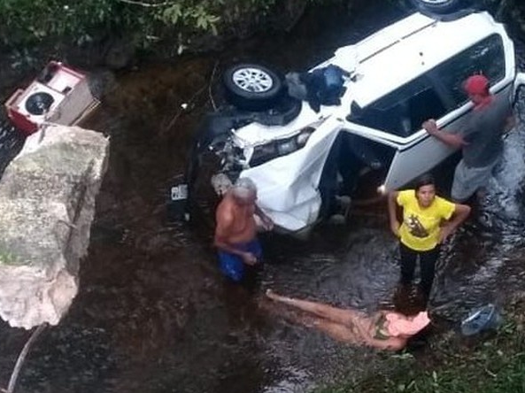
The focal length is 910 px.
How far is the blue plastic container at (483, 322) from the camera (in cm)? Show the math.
Opposite edges: (460, 327), (500, 313)
Physical size ~ 34.5 cm
Size in pixels = sqrt((500 - 460)**2 + (327 - 313)**2) = 42 px
Depth = focal length * physical size / size in pixels = 910 * 34.5 / 42 = 747.5 cm
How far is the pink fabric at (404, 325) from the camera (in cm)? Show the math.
Opposite edges: (383, 324), (429, 323)
Physical size ~ 38.1 cm
Size in pixels = sqrt((429 - 383)**2 + (324 - 323)**2) = 46 px
Depth = focal length * physical size / size in pixels = 910 * 38.1 / 46 = 753.7 cm
